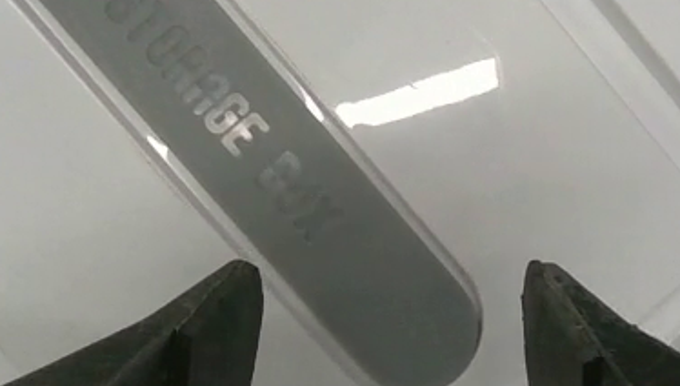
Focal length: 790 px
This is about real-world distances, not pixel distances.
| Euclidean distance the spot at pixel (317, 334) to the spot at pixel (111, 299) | 4.9 cm |
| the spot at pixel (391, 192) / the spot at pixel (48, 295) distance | 8.4 cm |
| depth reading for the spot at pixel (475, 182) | 19.0 cm |
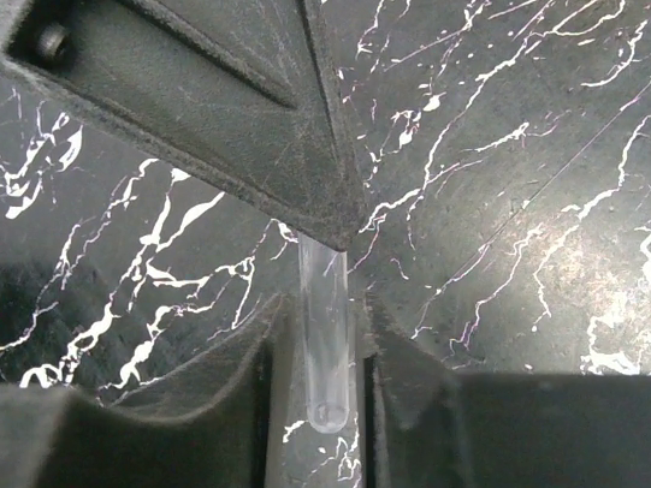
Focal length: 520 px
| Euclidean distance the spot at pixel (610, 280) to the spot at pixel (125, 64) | 21.7 cm |
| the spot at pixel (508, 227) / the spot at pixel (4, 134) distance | 33.6 cm |
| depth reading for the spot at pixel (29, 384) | 33.7 cm |
